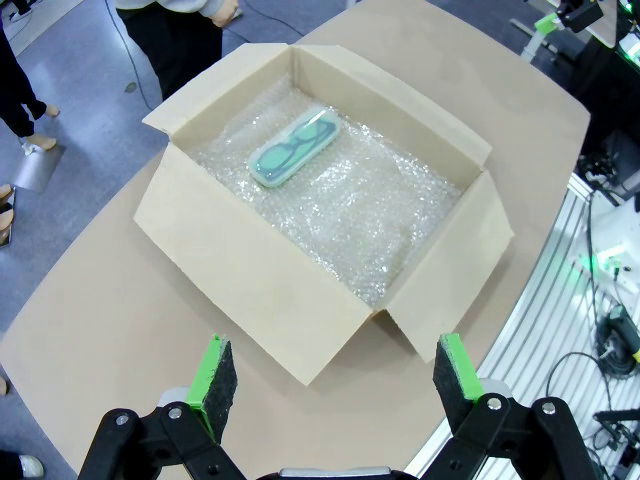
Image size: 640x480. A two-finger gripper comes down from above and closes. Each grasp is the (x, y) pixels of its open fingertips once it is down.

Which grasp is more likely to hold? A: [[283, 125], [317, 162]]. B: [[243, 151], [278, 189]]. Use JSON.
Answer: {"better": "A", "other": "off_balance"}

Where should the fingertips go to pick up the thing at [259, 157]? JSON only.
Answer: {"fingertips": [[275, 131], [316, 164]]}

